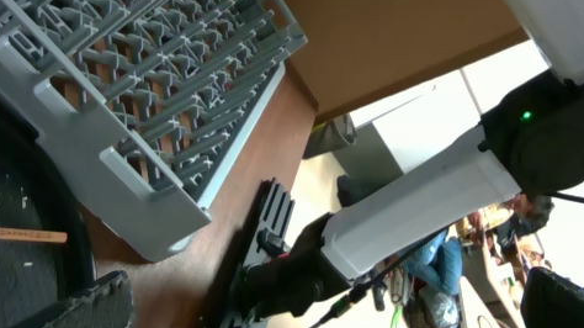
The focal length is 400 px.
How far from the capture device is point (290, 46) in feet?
2.446

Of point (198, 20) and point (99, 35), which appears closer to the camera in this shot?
point (99, 35)

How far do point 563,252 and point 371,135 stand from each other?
1.843 meters

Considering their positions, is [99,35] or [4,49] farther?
[99,35]

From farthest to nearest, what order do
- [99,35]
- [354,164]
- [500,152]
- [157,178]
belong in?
[354,164], [99,35], [157,178], [500,152]

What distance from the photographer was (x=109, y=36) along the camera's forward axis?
1.566 feet

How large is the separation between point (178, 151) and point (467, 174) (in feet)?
1.114

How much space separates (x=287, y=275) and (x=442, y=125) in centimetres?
233.9

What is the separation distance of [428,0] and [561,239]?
2.987 meters

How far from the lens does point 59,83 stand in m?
0.403

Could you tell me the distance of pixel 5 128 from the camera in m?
0.352

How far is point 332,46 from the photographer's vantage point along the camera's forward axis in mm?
823

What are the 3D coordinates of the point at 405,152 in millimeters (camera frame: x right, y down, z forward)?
(791, -81, 2711)

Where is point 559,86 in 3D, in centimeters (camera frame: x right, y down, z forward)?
(20.6, -5.9, 28.5)

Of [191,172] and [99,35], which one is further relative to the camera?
[191,172]

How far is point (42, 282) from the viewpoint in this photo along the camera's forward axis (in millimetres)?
349

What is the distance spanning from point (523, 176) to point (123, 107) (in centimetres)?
40.5

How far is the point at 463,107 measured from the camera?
2.438 meters

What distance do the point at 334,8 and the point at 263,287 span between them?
551 mm

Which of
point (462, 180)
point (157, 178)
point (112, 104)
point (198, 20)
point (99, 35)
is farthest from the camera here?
point (198, 20)

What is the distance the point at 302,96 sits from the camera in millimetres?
885

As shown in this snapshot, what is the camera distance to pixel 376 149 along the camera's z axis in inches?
108.68

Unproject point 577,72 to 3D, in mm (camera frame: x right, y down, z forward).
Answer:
(208, -67, 269)
